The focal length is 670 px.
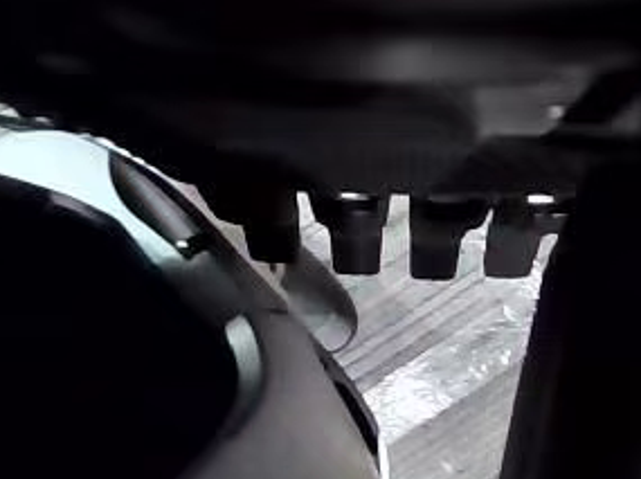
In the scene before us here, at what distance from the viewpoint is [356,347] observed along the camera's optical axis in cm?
62.7

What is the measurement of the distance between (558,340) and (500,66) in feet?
0.077

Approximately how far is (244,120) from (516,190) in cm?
2.9

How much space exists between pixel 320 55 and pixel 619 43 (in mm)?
20

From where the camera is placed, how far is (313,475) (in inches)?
4.26

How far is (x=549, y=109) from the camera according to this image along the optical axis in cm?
5.3

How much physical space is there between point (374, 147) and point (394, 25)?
0.64 inches

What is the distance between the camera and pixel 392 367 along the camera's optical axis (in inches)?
24.87

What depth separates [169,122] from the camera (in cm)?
5.8

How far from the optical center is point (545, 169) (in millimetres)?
63

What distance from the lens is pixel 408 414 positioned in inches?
24.88

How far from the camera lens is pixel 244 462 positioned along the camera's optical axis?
95mm

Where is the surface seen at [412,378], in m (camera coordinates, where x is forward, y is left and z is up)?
(0.631, -0.088, -0.133)

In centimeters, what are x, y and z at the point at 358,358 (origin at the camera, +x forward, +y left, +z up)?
(62.7, -3.6, -11.2)

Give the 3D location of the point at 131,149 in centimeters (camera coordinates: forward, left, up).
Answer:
(6.4, 1.6, 0.7)

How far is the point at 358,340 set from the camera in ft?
2.057
